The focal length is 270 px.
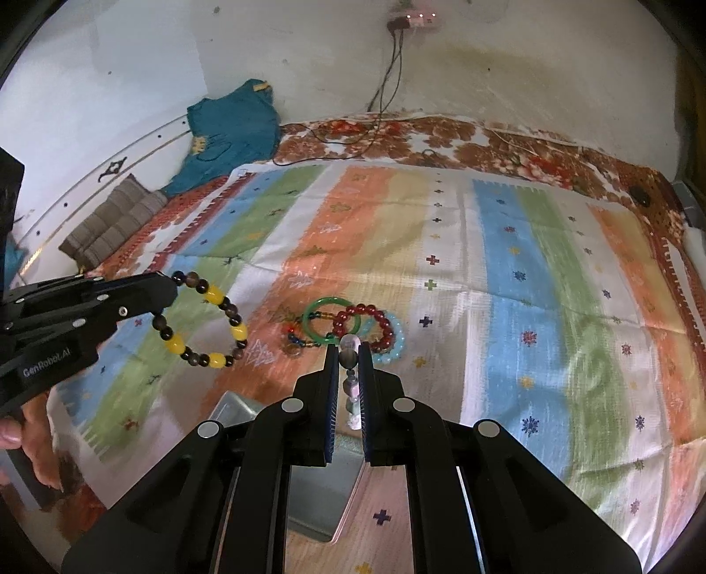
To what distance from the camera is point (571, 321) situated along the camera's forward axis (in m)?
0.286

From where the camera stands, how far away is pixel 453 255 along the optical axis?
397 mm

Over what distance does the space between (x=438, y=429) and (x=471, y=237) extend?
0.417 meters

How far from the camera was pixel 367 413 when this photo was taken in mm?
76

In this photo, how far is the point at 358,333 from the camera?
326mm

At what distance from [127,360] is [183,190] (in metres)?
0.653

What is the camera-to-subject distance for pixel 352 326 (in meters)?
0.332

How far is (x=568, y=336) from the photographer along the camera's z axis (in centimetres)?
27.3

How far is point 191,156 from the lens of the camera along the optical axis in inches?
31.47

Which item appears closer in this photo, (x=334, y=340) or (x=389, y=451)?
(x=389, y=451)

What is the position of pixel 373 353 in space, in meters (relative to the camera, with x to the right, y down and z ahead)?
(0.024, 0.074, 0.304)

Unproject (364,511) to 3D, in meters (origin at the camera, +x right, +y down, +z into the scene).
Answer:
(0.011, 0.199, 0.182)

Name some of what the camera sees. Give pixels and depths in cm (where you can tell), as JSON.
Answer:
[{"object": "multicoloured bead string", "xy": [304, 340]}, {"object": "folded grey cloth", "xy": [110, 221]}, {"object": "green bangle", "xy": [328, 325]}, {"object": "dark red bead bracelet", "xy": [366, 325]}, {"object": "striped cloth", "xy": [507, 274], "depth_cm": 36.1}, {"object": "light blue bracelet", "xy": [399, 340]}]

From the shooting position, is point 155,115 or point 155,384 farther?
point 155,115

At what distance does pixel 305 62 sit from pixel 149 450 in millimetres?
1189

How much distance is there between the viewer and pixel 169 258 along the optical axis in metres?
0.492

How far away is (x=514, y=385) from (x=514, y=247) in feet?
0.822

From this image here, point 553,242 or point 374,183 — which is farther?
point 374,183
